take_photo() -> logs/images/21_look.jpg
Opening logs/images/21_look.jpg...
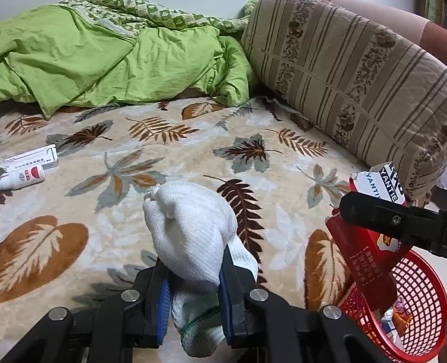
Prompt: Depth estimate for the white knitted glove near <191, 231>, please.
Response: ~0.08m

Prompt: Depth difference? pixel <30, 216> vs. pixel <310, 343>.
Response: ~0.18m

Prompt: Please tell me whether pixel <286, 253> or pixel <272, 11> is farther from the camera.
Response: pixel <272, 11>

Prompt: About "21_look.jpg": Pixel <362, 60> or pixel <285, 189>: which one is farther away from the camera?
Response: pixel <362, 60>

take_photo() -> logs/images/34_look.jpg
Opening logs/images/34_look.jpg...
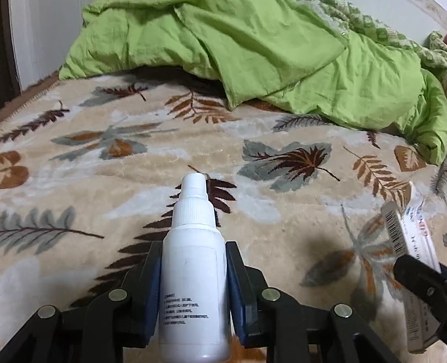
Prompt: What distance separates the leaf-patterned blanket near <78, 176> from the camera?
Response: ~0.24m

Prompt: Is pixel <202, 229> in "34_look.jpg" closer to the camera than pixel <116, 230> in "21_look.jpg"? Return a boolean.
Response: true

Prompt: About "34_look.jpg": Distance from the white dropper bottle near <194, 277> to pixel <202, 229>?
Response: ~0.02m

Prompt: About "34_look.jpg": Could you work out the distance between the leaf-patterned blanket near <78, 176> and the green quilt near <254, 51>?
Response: ~0.37m

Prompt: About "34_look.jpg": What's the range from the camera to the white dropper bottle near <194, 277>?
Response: ~0.09m

